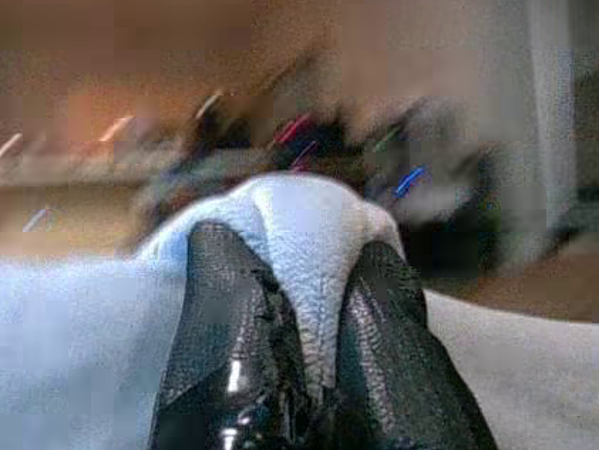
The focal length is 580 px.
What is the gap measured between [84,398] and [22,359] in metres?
0.012

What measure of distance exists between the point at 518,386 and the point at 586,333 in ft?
0.071

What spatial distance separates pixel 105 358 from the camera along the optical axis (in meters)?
0.088

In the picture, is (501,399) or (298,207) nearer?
(298,207)

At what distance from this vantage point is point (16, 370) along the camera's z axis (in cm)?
8.6

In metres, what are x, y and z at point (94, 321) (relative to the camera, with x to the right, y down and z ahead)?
(-0.032, 0.015, 0.089)

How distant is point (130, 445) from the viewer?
0.277 feet

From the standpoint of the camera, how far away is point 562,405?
0.107 meters

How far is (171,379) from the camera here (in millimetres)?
64

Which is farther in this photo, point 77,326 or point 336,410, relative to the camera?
point 77,326

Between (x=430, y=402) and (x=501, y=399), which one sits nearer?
(x=430, y=402)

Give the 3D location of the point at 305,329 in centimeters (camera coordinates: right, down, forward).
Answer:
(0.1, 1.3, 7.1)

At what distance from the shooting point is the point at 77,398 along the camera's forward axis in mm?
86

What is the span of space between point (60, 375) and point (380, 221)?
54 mm

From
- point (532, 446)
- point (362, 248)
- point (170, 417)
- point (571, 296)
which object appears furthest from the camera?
point (571, 296)

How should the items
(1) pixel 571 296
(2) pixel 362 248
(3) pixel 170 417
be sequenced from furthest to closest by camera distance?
(1) pixel 571 296 > (2) pixel 362 248 > (3) pixel 170 417

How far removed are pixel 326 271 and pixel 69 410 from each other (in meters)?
0.045

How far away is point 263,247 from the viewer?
8.1cm

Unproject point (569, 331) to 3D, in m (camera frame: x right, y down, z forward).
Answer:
(0.052, 0.021, 0.118)

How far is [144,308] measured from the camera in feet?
0.294

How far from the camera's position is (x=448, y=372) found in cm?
6.7

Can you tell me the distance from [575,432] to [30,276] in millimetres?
97
